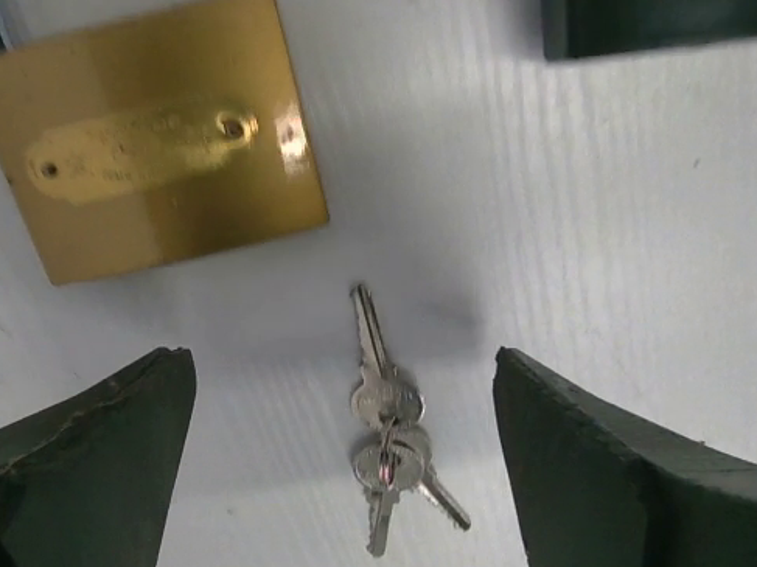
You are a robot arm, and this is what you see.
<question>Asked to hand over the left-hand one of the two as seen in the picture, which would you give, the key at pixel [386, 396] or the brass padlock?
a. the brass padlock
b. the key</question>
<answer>a. the brass padlock</answer>
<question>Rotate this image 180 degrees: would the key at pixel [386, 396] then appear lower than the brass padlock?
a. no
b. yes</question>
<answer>a. no</answer>
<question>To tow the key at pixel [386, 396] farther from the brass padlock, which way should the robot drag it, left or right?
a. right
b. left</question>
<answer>a. right</answer>
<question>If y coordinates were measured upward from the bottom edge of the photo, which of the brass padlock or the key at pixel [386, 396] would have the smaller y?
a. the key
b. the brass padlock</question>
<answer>a. the key</answer>
